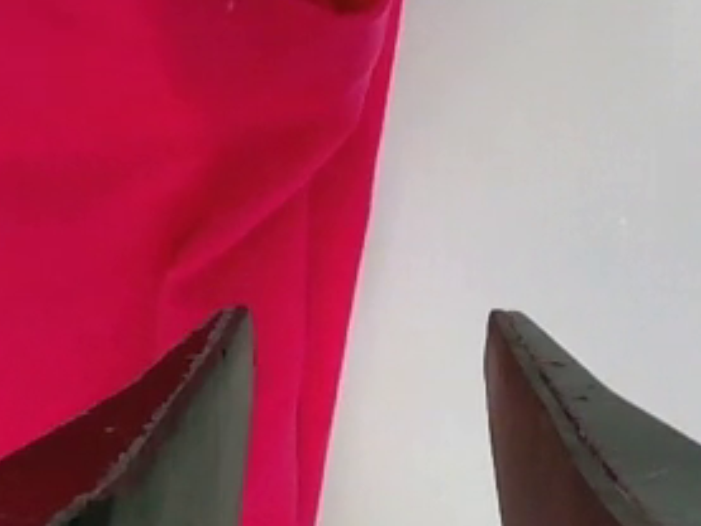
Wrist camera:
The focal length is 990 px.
- Which is the far one, the point at <226, 499> or the point at <454, 431>?
Options: the point at <454, 431> | the point at <226, 499>
- the point at <454, 431>
- Which is the more faraway one, the point at <320, 269> or the point at <115, 448>?
Options: the point at <115, 448> | the point at <320, 269>
- the point at <320, 269>
- what is distance of the point at <89, 254> to the camera
Options: 222 millimeters | 853 millimeters | 348 millimeters | 545 millimeters
- 222 millimeters
- how about the point at <279, 16>, is it farther than 130 millimeters from the camera
Options: Yes | No
- Yes
- the depth at the point at <41, 99>?
Options: 204 millimeters | 376 millimeters | 1277 millimeters | 693 millimeters
- 204 millimeters
